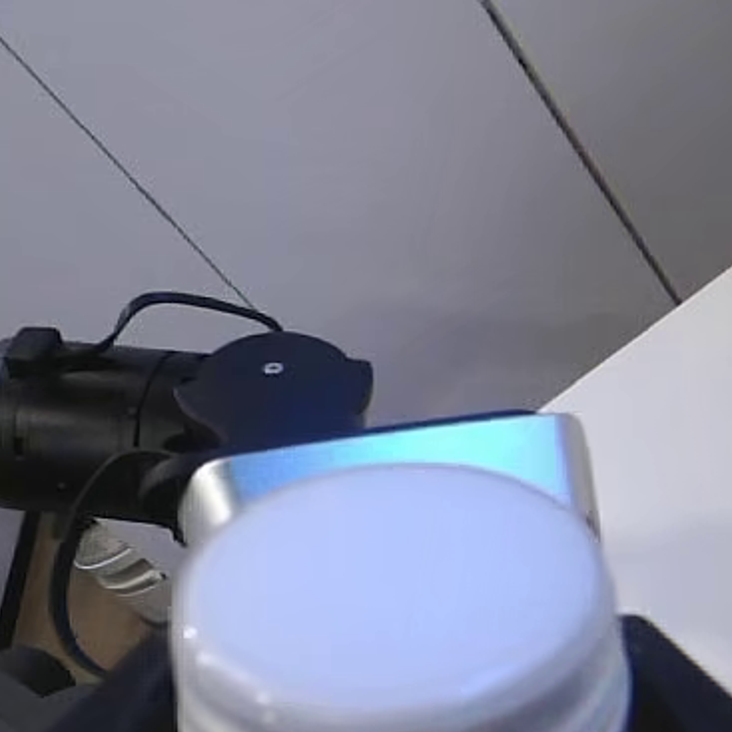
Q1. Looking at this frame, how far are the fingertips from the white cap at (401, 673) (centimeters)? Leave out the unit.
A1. 4.3

